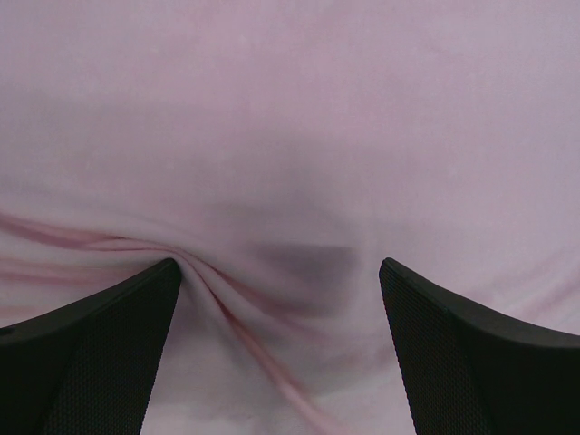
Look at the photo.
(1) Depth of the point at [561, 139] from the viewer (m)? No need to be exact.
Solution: 0.18
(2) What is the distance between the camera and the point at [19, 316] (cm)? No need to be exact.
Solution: 14
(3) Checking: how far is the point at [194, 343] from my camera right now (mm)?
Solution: 157
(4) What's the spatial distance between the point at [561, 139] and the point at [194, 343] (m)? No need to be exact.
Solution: 0.20
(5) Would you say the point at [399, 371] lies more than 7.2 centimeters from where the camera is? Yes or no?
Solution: Yes
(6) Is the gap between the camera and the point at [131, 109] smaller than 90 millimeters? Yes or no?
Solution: No
